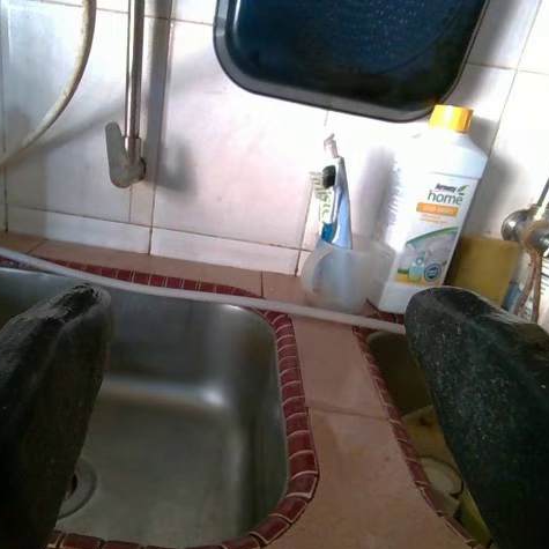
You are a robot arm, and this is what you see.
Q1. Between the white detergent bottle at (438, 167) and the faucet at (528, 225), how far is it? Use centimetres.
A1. 15.4 centimetres

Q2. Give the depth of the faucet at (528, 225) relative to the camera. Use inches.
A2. 20.9 inches

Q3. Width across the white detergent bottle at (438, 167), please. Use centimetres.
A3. 8.5 centimetres

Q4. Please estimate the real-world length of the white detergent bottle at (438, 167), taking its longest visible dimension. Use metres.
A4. 0.230 metres

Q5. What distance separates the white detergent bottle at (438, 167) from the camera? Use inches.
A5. 18.6 inches

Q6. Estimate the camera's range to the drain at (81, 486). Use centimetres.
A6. 44.7 centimetres

